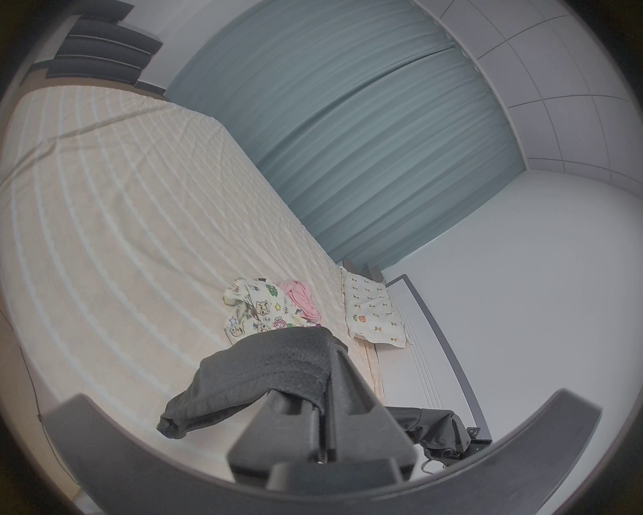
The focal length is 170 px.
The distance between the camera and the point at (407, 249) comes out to 171 cm.
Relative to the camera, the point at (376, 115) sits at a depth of 122 cm.
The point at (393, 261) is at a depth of 178 cm.
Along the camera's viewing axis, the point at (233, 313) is 42 cm out.
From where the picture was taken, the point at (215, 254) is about 48 cm away.
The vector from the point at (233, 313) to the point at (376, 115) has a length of 175 cm.
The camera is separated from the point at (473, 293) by 88 cm.
